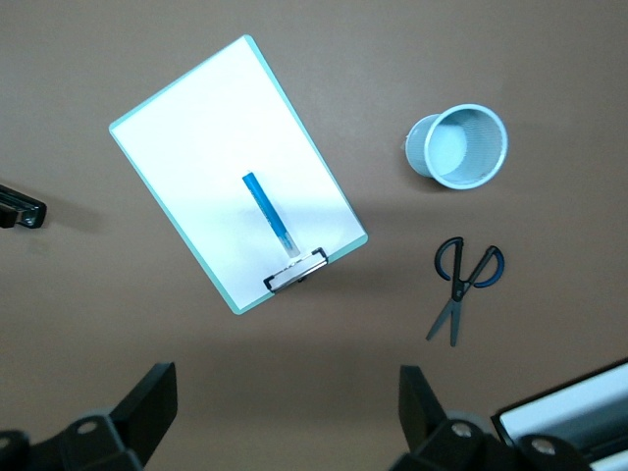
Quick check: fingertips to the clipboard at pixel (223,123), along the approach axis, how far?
35.3 centimetres
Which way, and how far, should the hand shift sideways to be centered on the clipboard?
10.7 centimetres left
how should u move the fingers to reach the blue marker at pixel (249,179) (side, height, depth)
7.3 centimetres left, 9.6 centimetres up and 34.5 centimetres forward
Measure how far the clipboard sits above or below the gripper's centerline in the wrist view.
16.9 centimetres up
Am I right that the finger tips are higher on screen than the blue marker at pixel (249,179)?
no
